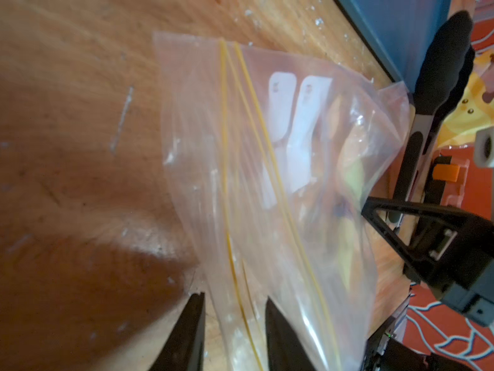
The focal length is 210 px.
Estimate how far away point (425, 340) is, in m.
0.584
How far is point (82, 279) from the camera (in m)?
0.071
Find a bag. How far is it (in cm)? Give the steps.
Location: (283, 135)
Opposite edges: (227, 353), (286, 53)
Size in pixels = sqrt((286 - 227)^2 + (353 - 53)^2) = 306 px
True size ≈ 16.2 cm
Depth = focal length * true size / size in pixels = 210 * 16.2 / 306 = 11.1 cm
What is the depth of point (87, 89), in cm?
6.4
